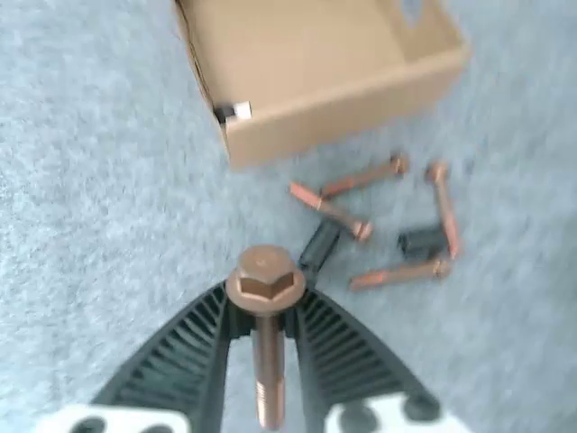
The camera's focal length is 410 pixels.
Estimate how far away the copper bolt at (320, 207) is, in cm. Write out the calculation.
True size ~ 7.1 cm
Edges: (291, 191), (370, 234)
Size in the image = sqrt((370 - 291)**2 + (234 - 191)**2) = 90 px
Distance from the camera = focal length * true size / size in the image = 410 * 7.1 / 90 = 32.3 cm
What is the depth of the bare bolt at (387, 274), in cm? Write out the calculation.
True size ~ 7.4 cm
Edges: (351, 280), (449, 266)
Size in the image = sqrt((449 - 351)**2 + (280 - 266)**2) = 99 px
Distance from the camera = focal length * true size / size in the image = 410 * 7.4 / 99 = 30.6 cm
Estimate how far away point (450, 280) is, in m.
0.315
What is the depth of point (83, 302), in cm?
29.4
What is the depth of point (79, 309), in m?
0.292
